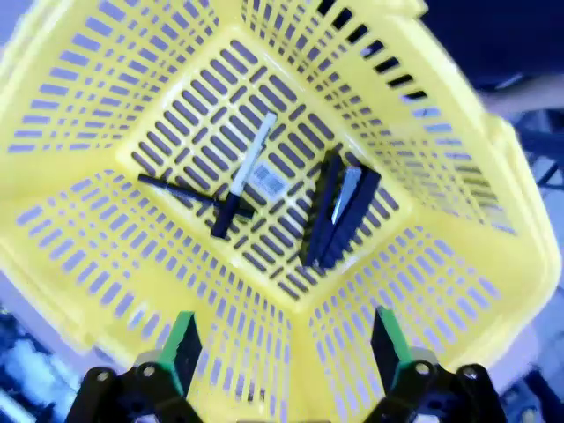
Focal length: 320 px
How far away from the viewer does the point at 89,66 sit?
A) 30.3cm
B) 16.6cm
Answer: B)
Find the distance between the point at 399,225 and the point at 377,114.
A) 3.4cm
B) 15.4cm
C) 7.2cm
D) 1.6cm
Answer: B)
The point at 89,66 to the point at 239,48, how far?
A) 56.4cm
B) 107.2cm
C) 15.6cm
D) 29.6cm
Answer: C)
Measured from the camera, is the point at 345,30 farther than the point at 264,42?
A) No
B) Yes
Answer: A)
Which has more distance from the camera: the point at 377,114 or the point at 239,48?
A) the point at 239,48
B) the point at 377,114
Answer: A)
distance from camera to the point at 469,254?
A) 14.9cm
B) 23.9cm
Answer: B)
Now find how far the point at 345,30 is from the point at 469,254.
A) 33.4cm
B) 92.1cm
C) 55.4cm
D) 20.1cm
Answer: D)
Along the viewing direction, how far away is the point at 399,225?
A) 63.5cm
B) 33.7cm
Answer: B)
